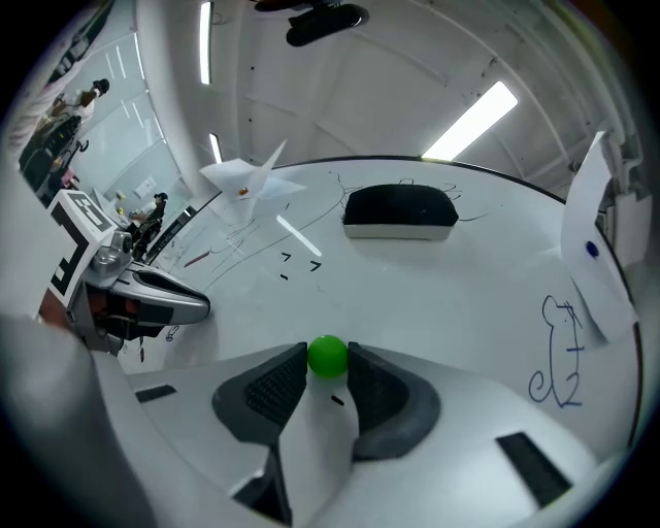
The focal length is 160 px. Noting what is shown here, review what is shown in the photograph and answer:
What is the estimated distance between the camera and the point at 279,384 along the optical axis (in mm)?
67

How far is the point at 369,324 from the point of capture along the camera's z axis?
0.11 m

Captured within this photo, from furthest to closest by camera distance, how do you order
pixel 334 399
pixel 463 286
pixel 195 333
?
pixel 195 333 → pixel 463 286 → pixel 334 399

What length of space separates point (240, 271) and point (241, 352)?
0.11m

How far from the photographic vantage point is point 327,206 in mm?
229

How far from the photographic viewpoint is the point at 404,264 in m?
0.14

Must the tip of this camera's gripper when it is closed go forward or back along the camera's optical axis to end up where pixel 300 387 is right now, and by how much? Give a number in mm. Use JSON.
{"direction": "back", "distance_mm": 18}

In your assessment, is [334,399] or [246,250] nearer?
[334,399]

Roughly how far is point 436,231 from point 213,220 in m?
0.48

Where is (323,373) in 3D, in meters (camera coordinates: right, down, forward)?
(-0.005, 0.080, 0.101)

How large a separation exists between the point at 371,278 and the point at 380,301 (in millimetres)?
23

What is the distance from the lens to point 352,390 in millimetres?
89

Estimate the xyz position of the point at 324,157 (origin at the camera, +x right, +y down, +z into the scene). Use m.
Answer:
(-0.096, -1.870, 2.366)

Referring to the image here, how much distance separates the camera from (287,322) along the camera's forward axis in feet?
0.43

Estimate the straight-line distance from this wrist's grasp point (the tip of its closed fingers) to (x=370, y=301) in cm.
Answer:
5.0

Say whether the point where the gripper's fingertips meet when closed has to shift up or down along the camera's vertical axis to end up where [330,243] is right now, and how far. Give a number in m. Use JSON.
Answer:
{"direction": "up", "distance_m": 0.078}

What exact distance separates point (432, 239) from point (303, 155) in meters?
3.16

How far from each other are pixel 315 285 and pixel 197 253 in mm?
297

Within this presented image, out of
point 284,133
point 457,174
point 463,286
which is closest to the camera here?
point 463,286

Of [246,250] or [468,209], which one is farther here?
[246,250]

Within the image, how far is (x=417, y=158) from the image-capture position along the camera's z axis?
10.63 inches

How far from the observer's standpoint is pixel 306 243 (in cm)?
18.8

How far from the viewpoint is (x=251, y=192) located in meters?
0.39

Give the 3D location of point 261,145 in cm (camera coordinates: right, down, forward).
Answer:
(-146.8, -256.8, 269.2)

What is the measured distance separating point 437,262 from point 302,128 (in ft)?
10.01

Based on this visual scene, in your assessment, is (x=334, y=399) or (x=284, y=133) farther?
(x=284, y=133)

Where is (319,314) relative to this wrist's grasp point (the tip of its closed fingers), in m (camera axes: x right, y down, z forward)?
(-0.002, -0.012, 0.022)
